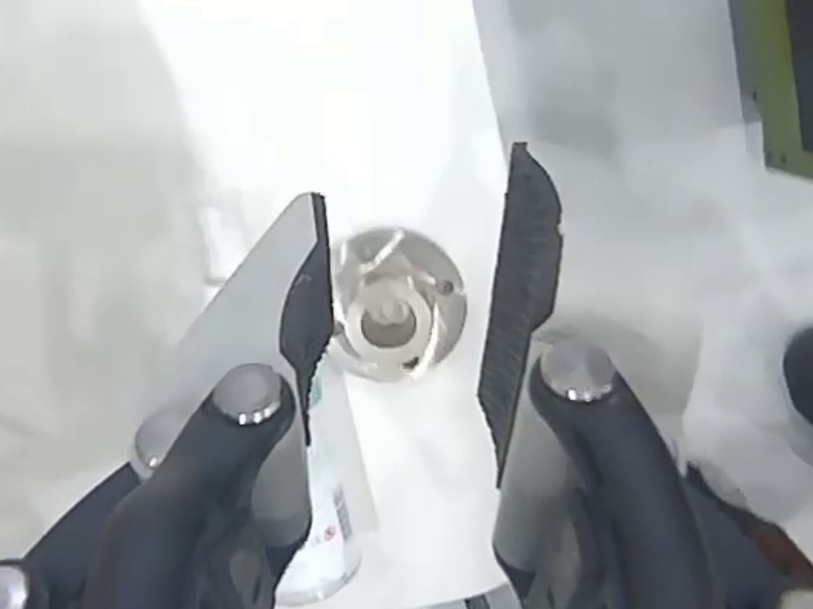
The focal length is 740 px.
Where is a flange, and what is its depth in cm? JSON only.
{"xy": [394, 308], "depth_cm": 25.8}
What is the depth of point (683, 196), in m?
0.88
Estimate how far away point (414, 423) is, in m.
0.28
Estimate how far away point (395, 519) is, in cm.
28.7
